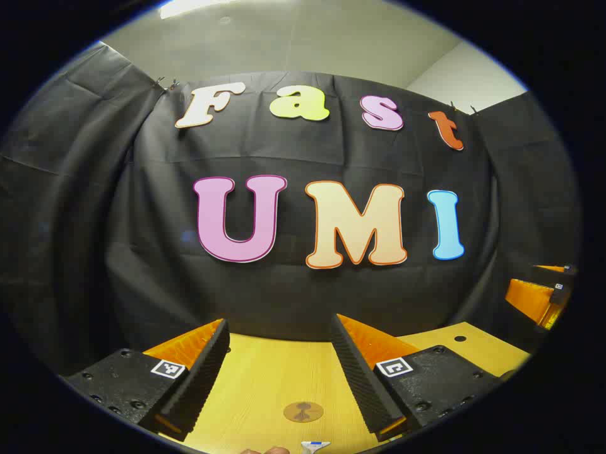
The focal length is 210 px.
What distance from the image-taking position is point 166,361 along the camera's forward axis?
5.4cm

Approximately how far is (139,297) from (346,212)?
80.8cm

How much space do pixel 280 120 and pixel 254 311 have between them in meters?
0.736

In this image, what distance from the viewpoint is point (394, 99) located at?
663 millimetres

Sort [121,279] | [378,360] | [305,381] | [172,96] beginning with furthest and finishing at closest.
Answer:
[172,96], [121,279], [305,381], [378,360]

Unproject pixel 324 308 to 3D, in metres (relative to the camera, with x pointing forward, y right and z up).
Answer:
(0.580, 0.071, -0.284)

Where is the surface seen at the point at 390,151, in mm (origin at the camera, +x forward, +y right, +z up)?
(632, 320, 307)

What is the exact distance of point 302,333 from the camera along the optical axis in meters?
0.575

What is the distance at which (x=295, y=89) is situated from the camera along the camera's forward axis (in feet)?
2.101

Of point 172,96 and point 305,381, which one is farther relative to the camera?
point 172,96

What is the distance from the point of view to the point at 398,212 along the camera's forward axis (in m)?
0.606

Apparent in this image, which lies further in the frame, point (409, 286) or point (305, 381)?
point (409, 286)

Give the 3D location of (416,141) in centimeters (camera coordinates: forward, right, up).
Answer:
(64.3, 46.2, 38.1)

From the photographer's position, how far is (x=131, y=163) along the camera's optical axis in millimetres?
556

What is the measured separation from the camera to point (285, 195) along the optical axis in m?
0.590

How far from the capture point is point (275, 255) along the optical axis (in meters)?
0.577

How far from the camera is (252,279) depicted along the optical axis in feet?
1.874

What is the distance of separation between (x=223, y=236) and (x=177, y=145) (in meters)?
0.441

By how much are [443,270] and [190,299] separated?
89.5 centimetres

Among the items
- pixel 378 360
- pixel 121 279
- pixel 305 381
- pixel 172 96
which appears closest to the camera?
pixel 378 360

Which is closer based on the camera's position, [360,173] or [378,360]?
[378,360]

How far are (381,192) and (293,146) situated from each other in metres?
0.328

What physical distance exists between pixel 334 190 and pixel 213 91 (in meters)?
0.722
